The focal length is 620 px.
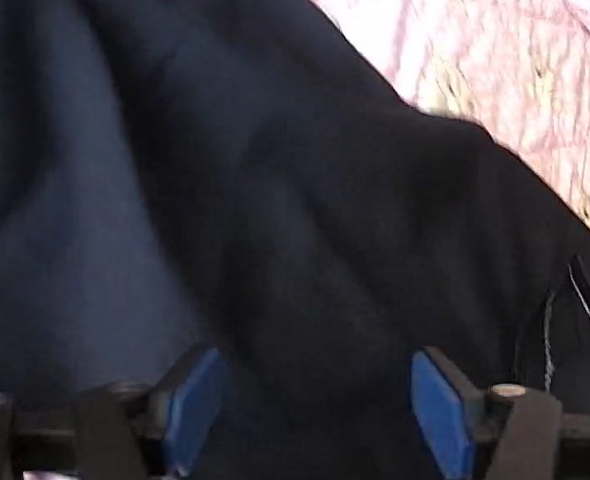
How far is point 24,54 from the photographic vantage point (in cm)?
18.9

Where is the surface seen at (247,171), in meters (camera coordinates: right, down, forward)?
(-0.021, -0.030, 0.270)

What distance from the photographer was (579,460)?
87 millimetres

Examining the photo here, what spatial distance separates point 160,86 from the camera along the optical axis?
24.9 centimetres

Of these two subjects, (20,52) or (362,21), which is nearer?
(20,52)

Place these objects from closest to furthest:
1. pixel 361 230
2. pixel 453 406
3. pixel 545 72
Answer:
pixel 453 406
pixel 361 230
pixel 545 72

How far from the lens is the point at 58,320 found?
202mm

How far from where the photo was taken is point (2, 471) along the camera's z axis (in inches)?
2.92

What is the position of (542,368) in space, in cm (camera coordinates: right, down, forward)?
(16.4, 8.7, 38.0)

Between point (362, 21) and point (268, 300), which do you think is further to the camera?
point (362, 21)

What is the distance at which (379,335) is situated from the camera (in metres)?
0.30

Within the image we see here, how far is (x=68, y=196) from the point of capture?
20.2 centimetres

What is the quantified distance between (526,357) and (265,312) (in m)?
0.20

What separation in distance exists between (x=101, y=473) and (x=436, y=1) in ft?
1.25

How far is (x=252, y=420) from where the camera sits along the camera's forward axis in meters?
0.25

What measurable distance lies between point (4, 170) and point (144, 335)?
3.04 inches

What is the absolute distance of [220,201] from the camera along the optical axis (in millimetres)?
259

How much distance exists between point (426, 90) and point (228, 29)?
137 mm

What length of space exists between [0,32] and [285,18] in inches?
6.11

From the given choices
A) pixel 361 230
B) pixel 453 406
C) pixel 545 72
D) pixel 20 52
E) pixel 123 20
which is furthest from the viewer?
pixel 545 72

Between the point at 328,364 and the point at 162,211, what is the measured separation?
10.4 centimetres

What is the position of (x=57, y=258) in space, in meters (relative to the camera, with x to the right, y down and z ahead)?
(-0.083, 0.007, 0.202)
